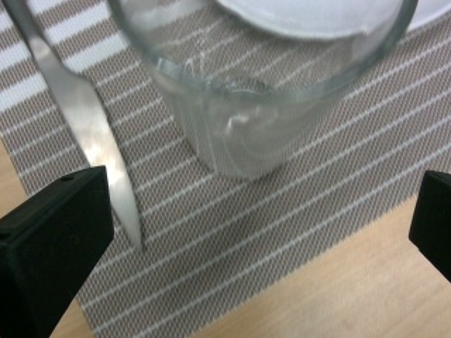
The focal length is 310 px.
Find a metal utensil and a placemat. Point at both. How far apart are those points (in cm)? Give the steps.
Metal utensil: pixel (71, 89), depth ≈ 16.8 cm
Placemat: pixel (439, 103), depth ≈ 17.0 cm
Difference in the image plane ≈ 20.5 cm
Depth difference = 17.0 − 16.8 = 0.2 cm
Distance = √(difference in the image plane² + depth difference²) = √(20.5² + 0.2²) = 20.5 cm
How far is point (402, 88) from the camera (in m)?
0.171
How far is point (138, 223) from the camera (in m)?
0.156
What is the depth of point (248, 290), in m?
0.153
